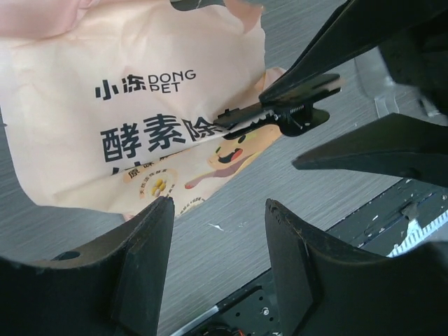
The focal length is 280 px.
fingers to the litter bag at (115, 87) how far
(a) 10.1 cm
(b) 4.7 cm
a

